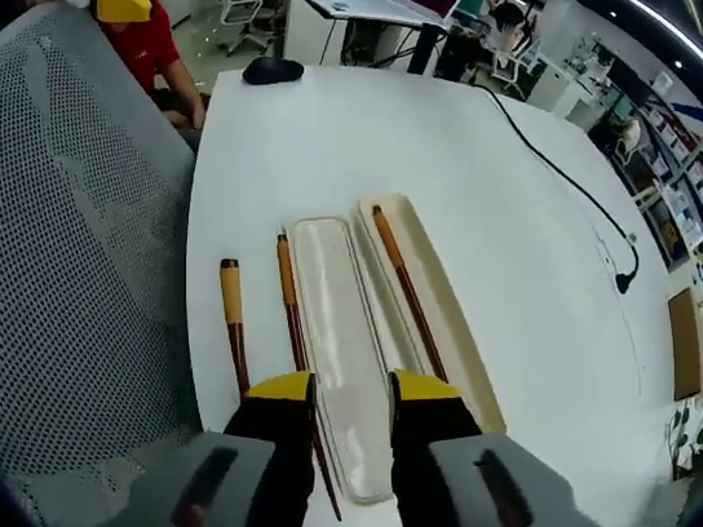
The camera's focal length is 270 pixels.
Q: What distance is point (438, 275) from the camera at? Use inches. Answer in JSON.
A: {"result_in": 8.8}
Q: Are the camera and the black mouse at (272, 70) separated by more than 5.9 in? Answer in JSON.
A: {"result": true}
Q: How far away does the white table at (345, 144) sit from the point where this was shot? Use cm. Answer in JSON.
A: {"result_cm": 30.9}
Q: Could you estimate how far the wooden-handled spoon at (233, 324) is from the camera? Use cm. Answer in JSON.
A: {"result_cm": 18.5}
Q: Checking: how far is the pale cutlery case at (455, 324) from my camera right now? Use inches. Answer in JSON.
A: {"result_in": 8.2}
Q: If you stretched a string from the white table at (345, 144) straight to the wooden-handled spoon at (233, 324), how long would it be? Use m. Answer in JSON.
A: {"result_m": 0.240}
